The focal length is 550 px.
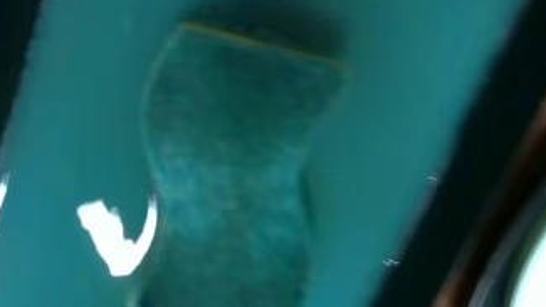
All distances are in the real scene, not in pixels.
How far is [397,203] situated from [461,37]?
0.238 ft

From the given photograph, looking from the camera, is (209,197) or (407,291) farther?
(407,291)

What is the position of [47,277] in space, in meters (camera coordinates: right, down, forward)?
(-0.101, 0.056, 0.234)

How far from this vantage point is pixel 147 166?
0.228 meters

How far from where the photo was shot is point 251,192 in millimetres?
213

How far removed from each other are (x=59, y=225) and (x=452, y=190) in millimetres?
168

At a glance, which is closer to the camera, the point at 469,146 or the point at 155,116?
the point at 155,116

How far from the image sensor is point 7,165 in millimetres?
222

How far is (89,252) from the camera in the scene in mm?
234

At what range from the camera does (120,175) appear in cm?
22.8

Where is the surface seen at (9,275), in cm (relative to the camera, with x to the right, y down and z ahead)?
(-11.9, 5.5, 23.2)

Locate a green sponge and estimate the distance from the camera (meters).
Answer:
(231,180), 0.211 meters

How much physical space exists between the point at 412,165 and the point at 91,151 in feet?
0.447

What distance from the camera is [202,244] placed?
8.48 inches

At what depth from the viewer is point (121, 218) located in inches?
9.14

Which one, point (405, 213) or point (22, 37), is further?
point (405, 213)

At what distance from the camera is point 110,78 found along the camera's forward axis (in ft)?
0.718

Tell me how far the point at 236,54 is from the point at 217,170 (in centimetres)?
4.4
